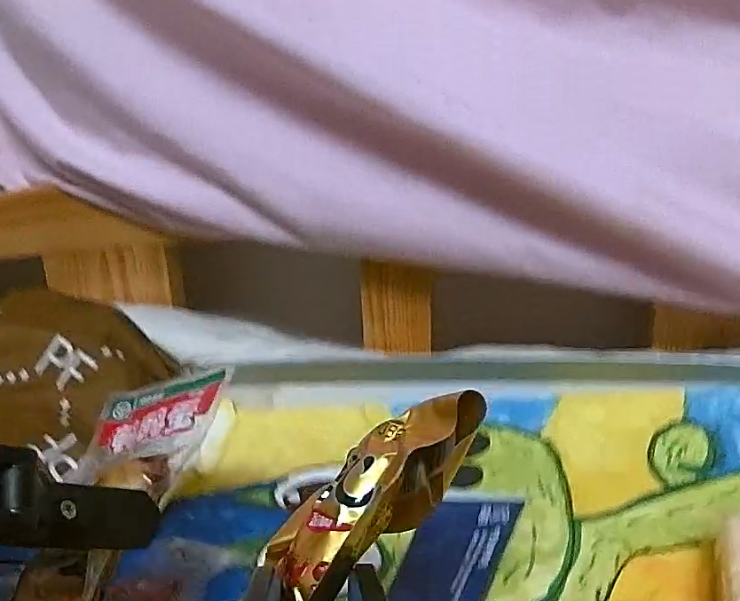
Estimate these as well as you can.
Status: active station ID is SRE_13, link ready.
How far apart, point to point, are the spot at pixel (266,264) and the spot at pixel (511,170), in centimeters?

Roughly 19.2 cm in a straight line.

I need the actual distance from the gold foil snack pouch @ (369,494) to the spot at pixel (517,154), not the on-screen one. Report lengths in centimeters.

24.9 cm or so.

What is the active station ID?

SRE_13

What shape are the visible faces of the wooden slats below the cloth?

Roughly rectangular.

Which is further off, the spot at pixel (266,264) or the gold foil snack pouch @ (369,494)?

Farther: the spot at pixel (266,264)

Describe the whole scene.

A pink cloth hangs across the top of the view, with wooden slats behind it. Below are a colourful painted picture with green, yellow and blue areas, a shiny gold wrapper, a clear packet with a red and green label, and a brown item with white lettering. Dark gripper parts show near the bottom edge.

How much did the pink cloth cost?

The photo can't show that.

